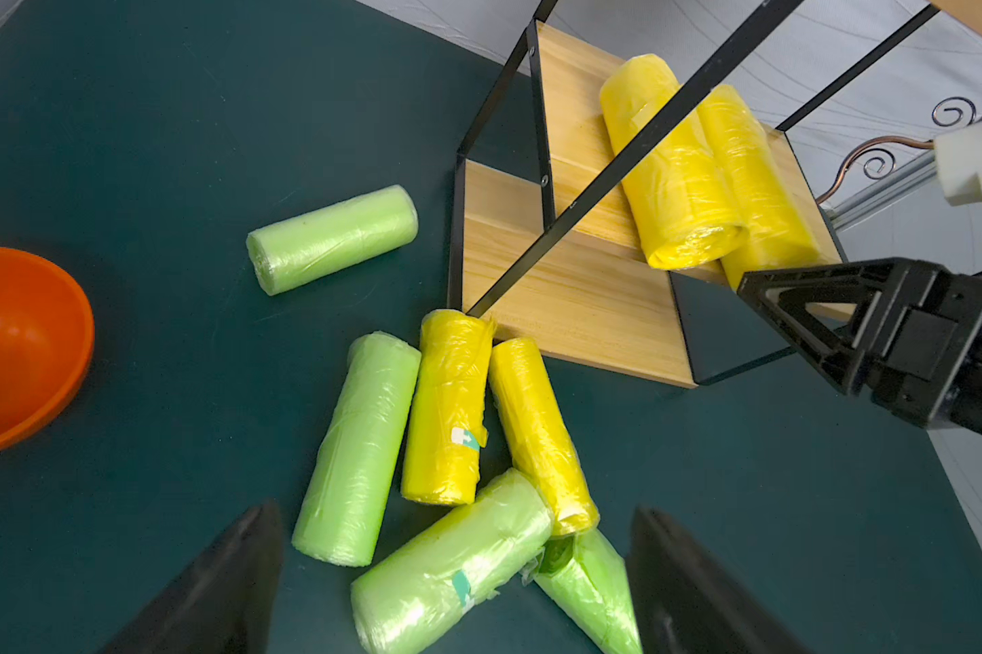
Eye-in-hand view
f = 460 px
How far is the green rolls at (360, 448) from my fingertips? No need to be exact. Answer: Around 9 in, I'd say.
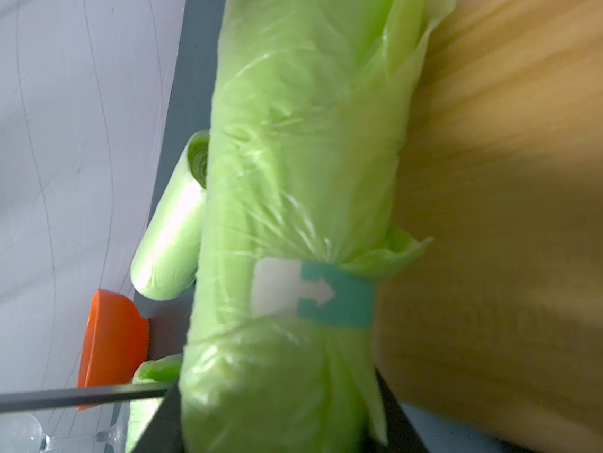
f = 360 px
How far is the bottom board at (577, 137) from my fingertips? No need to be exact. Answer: Around 3 in, I'd say.
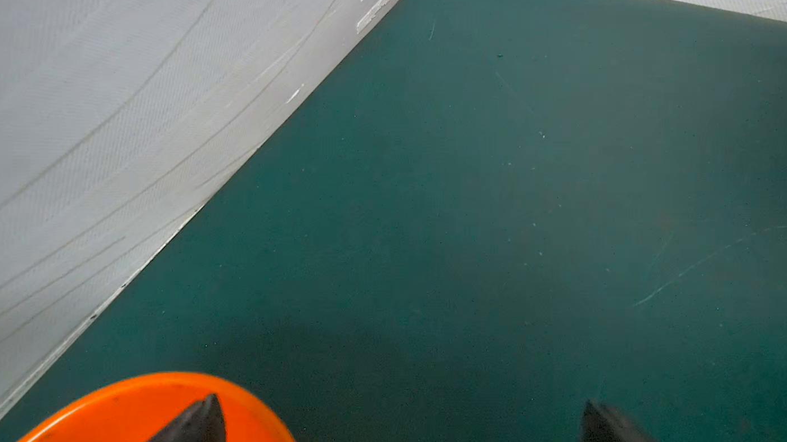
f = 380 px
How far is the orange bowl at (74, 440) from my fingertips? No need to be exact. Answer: Around 4 in, I'd say.
